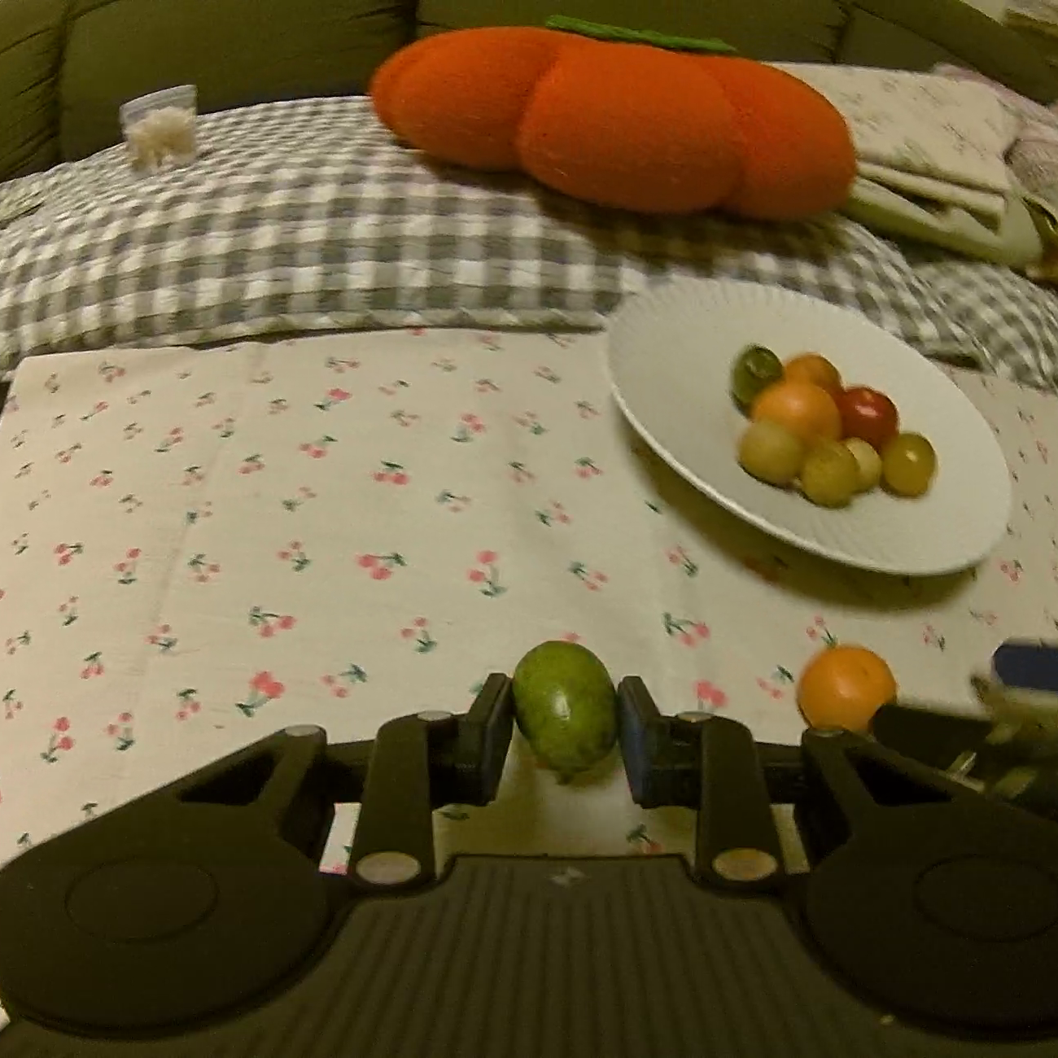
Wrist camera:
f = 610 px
comparing the orange pumpkin cushion at x=625, y=126 and the green fruit at x=566, y=718, the one that's actually smaller is the green fruit.
The way the white ribbed plate at x=675, y=339 must go, vertically in the frame, to land at the green fruit at x=566, y=718 is down.
Pushing the green fruit at x=566, y=718 to the white ribbed plate at x=675, y=339 moves it, in depth from the camera, farther
the on-screen vertical direction for getting the green fruit at x=566, y=718 to the orange pumpkin cushion at x=625, y=126 is up
the depth move for the green fruit at x=566, y=718 to reach the orange pumpkin cushion at x=625, y=126, relative to the camera, is farther
